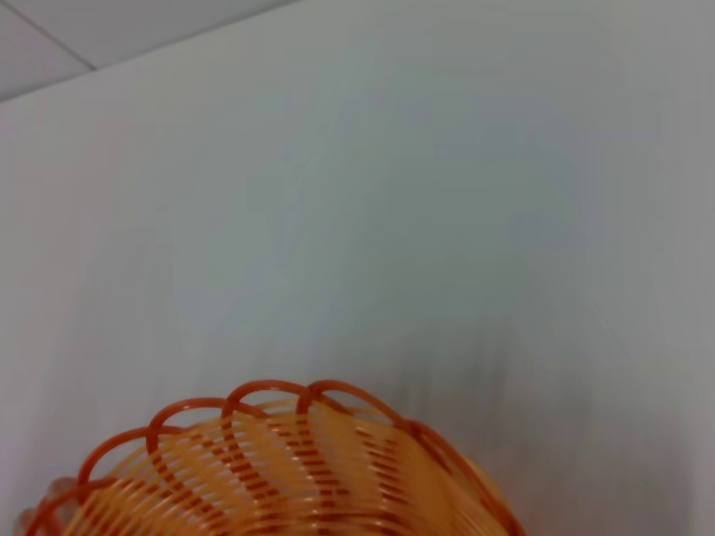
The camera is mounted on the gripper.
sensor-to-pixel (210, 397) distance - 13 in
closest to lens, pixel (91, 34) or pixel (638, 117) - pixel (638, 117)
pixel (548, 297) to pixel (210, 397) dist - 6 in
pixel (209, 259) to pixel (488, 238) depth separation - 4 in
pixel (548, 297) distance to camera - 10 in
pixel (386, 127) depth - 13 in
